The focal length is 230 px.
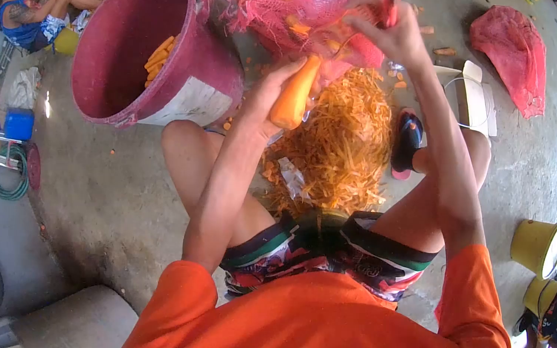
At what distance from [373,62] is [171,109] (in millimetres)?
482

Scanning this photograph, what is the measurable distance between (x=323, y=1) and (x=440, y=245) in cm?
51.8

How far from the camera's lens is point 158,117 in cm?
52.3

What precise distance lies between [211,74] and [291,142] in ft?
1.261

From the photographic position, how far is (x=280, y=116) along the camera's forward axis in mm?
300

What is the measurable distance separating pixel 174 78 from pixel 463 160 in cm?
54.1

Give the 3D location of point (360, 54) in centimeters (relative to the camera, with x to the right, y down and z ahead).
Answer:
(16.5, -23.4, 39.3)

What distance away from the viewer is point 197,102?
1.931ft

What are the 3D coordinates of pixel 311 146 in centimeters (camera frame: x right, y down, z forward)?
(11.2, -9.3, 77.5)

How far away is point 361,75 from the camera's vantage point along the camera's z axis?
30.89 inches

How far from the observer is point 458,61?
69.2 cm

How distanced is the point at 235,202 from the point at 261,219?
119 millimetres

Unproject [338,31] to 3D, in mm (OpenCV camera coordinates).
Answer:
(90, -205, 278)

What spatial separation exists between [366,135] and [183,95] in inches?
21.69

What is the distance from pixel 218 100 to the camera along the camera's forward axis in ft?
2.234

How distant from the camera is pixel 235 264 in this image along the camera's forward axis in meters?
0.419

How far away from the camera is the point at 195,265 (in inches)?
13.04

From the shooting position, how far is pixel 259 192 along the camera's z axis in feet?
2.964
